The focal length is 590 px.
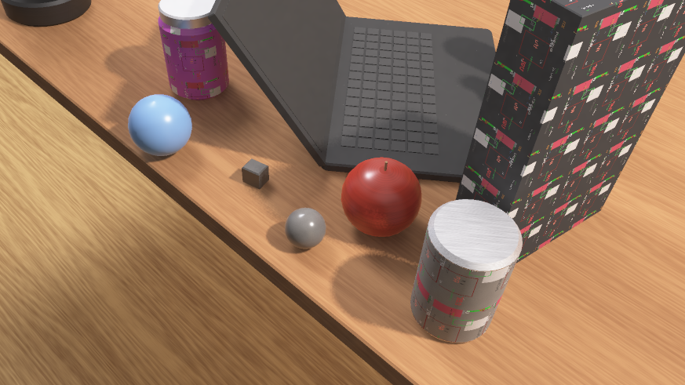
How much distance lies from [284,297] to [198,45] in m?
1.018

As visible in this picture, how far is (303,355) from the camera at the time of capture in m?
1.475

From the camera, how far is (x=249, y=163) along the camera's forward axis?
630mm

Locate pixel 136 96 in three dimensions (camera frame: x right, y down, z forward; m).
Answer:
(-0.255, -0.119, 0.737)

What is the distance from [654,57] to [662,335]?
248 millimetres

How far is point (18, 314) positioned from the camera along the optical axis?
1.514 meters

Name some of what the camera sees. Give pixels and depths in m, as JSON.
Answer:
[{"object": "ball", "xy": [159, 125], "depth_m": 0.617}, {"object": "jar", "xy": [192, 47], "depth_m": 0.679}, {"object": "can", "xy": [464, 269], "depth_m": 0.443}]

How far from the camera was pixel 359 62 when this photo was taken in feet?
2.606

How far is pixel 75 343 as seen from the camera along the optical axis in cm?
146.5

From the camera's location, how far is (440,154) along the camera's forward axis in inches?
26.49

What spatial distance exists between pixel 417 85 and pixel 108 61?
16.01 inches

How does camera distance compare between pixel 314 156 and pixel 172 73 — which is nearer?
pixel 314 156

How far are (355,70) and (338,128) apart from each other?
0.405 feet

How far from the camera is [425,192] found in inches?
25.43

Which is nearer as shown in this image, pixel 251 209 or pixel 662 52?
pixel 662 52

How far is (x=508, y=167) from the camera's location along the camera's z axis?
0.471 metres

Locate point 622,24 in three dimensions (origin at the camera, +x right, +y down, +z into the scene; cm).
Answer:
(19.0, -11.4, 40.2)

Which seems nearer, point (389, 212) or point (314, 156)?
point (389, 212)
